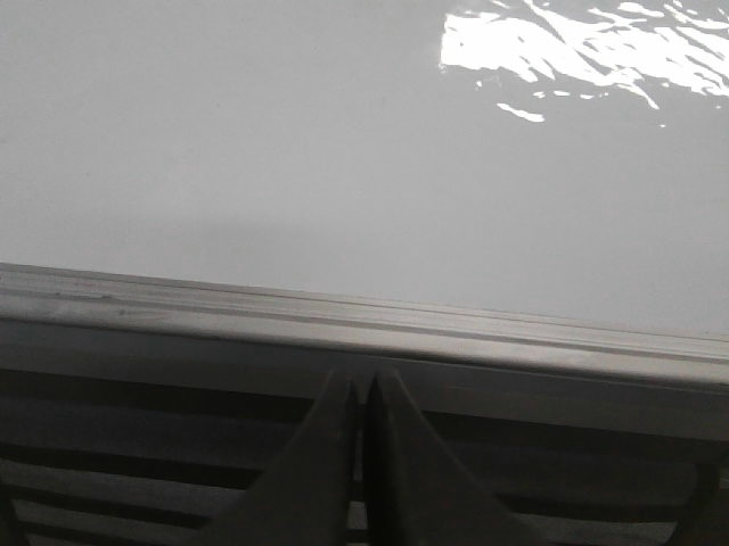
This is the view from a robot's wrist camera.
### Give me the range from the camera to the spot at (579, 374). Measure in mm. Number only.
205

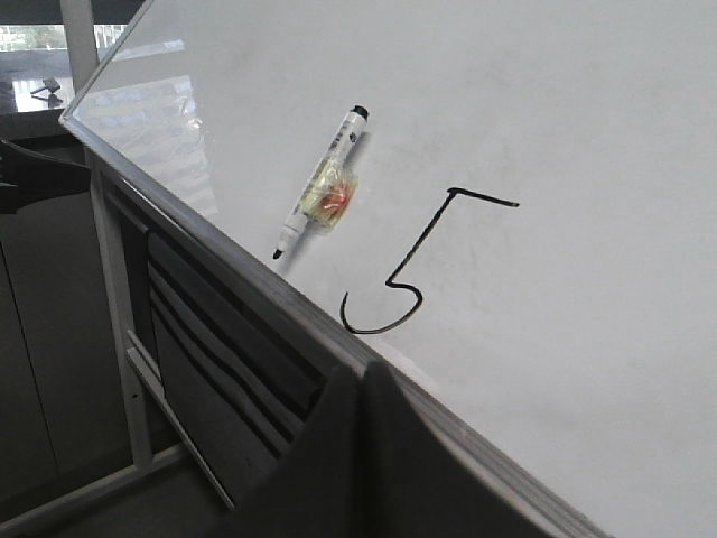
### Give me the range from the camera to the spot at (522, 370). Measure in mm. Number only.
285

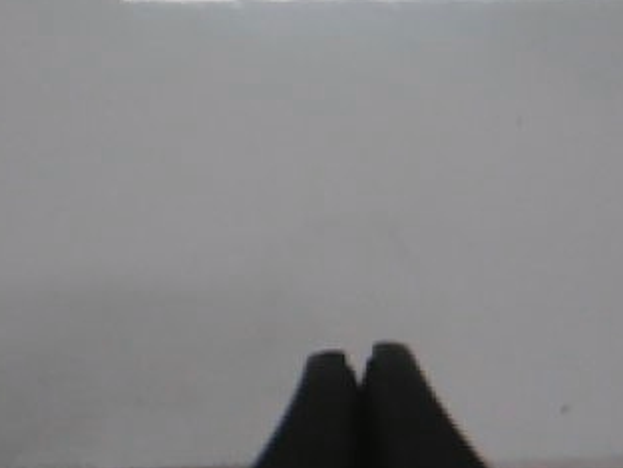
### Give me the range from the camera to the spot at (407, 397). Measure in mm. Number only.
101

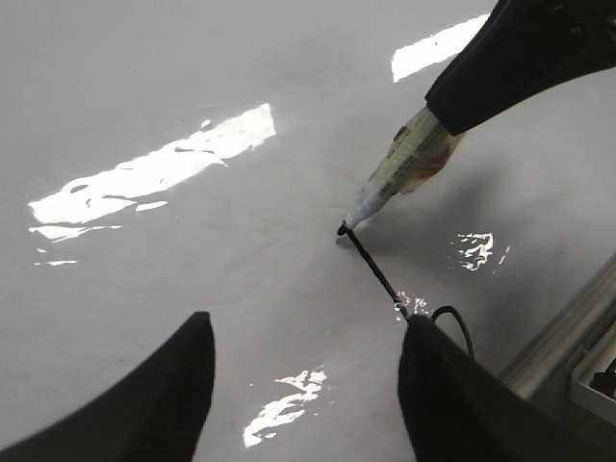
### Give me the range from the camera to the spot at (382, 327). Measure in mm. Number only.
255

